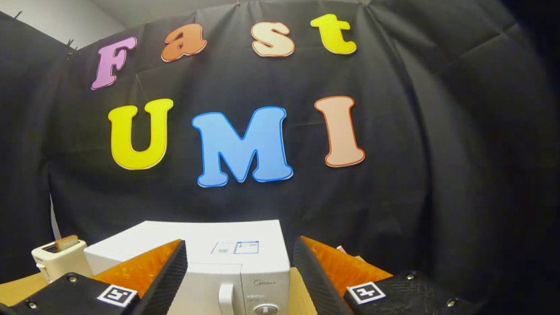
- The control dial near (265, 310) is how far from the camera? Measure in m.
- ~0.27 m
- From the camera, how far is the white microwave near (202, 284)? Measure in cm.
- ~27 cm
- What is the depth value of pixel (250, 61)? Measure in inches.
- ~31 in
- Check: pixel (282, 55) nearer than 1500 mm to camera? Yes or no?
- Yes
